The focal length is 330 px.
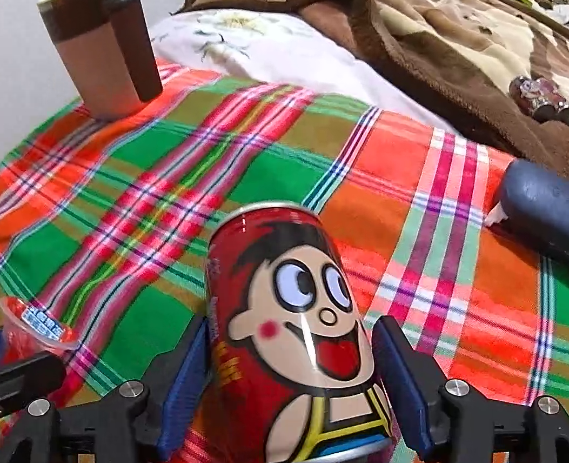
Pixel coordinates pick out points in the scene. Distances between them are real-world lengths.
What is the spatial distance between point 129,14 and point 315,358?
23.7 cm

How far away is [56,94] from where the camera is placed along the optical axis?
90.5 centimetres

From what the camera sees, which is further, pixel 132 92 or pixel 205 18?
pixel 205 18

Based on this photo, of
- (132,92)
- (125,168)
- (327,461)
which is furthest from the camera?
(132,92)

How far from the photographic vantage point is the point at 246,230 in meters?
0.112

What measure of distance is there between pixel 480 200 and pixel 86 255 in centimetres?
23.3

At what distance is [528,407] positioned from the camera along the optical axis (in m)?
0.064

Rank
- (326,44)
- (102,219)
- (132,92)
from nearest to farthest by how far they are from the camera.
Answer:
(102,219) < (132,92) < (326,44)

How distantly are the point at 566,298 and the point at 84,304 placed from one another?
0.257m

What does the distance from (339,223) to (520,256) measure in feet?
0.342

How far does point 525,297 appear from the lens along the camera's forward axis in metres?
0.134

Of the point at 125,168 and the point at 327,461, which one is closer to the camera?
the point at 327,461

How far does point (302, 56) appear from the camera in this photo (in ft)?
1.494

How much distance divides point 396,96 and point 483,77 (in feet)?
0.568

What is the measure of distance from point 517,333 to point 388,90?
1.134ft

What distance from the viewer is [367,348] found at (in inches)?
3.73

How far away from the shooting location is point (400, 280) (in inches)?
5.80

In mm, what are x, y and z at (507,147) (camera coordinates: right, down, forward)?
(252, -98, 308)

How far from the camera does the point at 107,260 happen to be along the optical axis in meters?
0.164

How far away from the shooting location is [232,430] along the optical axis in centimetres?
8.1

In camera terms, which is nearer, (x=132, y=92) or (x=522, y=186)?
(x=522, y=186)

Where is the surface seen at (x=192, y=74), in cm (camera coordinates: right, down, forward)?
(-9.5, -16.2, 30.8)

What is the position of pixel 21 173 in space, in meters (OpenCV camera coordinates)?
(-0.240, -0.055, 0.230)
